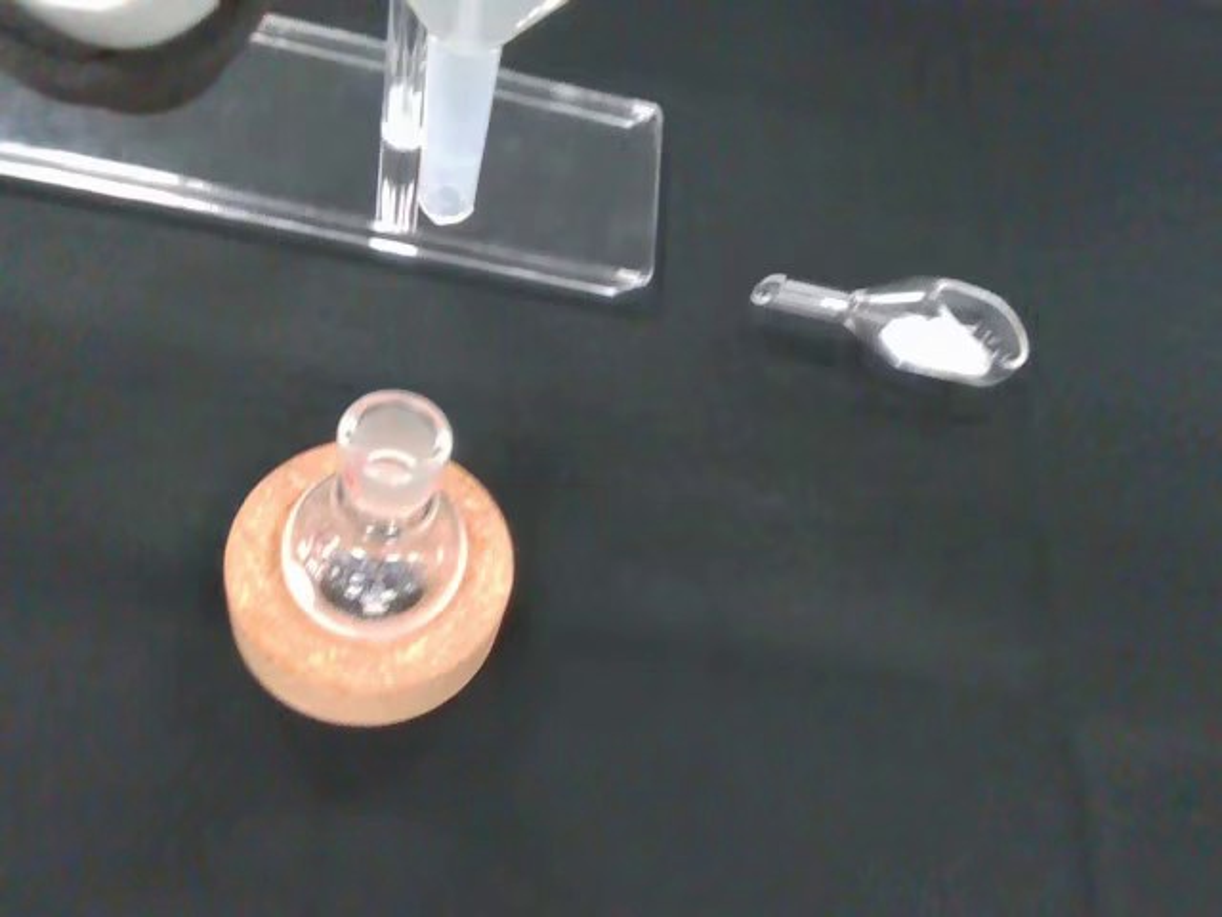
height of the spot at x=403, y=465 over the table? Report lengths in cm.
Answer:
7.8 centimeters
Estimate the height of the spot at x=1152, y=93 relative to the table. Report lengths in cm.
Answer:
0.0 centimeters
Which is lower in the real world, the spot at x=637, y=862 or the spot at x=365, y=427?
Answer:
the spot at x=637, y=862
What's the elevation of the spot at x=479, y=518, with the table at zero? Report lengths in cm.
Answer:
3.0 centimeters
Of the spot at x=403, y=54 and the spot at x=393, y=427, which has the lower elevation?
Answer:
the spot at x=403, y=54
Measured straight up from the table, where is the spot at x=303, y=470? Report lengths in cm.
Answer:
3.2 centimeters
